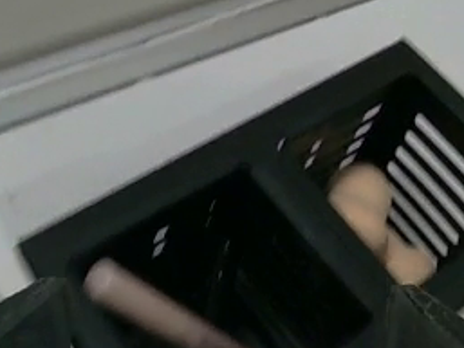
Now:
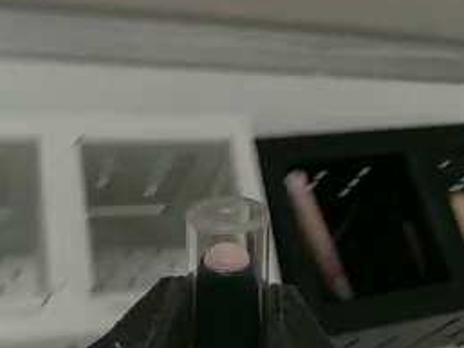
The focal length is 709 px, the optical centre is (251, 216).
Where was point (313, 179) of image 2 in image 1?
[130, 259]
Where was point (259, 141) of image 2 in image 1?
[26, 244]
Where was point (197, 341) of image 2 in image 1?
moved
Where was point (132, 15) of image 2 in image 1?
out of view
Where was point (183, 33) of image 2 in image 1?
out of view
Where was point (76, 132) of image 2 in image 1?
out of view
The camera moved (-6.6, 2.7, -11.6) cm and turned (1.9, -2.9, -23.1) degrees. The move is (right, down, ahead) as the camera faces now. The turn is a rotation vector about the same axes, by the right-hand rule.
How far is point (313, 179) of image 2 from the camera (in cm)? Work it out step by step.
Match in image 1: (130, 259)
Lens distortion: small
Corrected for the turn = (130, 259) rotated by (-1.9, 2.9, 23.1) degrees = (154, 238)
Parallax in x = 154 - 313 = -159 px
Pixels from centre = 154 - 251 = -97 px
Depth = (focal length * move right - pixels from centre * move ahead) / parallax = (709 * (-6.6) - (-97) * (-11.6)) / (-159) = (-4679.4 - 1125.2) / (-159) = -5804.6 / (-159) = 36.5 cm
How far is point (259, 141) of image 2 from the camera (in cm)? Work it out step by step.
Match in image 1: (26, 244)
Lens distortion: small
Corrected for the turn = (26, 244) rotated by (-1.9, 2.9, 23.1) degrees = (66, 184)
Parallax in x = 66 - 259 = -193 px
Pixels from centre = 66 - 251 = -185 px
Depth = (focal length * move right - pixels from centre * move ahead) / parallax = (709 * (-6.6) - (-185) * (-11.6)) / (-193) = (-4679.4 - 2146) / (-193) = -6825.4 / (-193) = 35.4 cm
